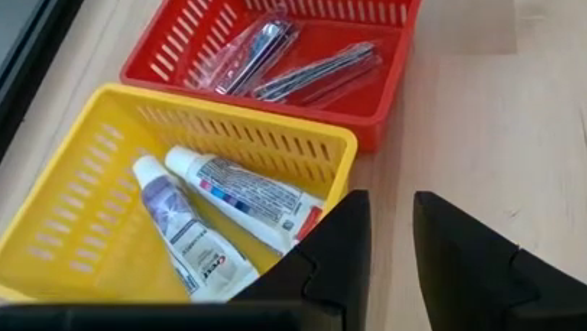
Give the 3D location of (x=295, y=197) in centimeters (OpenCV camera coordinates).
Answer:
(0.2, 1.6, 25.0)

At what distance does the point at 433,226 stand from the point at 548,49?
224mm

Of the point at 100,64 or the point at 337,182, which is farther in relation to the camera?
the point at 100,64

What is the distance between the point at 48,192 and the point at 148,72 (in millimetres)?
81

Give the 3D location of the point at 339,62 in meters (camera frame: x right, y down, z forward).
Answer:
(0.028, -0.062, 0.278)

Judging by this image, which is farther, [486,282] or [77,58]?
[77,58]

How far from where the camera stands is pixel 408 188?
0.246m

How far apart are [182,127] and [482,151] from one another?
16.4 centimetres

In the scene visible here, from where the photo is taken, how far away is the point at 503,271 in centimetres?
6.5

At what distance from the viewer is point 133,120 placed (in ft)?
0.914

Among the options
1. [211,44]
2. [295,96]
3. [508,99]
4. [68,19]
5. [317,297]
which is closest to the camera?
[317,297]

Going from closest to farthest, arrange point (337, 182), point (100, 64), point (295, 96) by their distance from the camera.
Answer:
point (337, 182)
point (295, 96)
point (100, 64)

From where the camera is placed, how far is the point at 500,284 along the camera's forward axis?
62 mm

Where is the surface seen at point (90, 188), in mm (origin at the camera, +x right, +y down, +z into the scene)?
(-109, 12, 269)

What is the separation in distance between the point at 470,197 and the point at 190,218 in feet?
0.480

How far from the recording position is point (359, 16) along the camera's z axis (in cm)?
29.5

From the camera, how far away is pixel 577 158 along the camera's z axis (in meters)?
0.224

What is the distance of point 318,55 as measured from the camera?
0.301 meters

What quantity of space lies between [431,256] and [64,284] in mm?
228

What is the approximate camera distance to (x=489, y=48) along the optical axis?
267mm

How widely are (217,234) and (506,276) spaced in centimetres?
20.2

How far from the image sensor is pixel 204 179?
10.29 inches
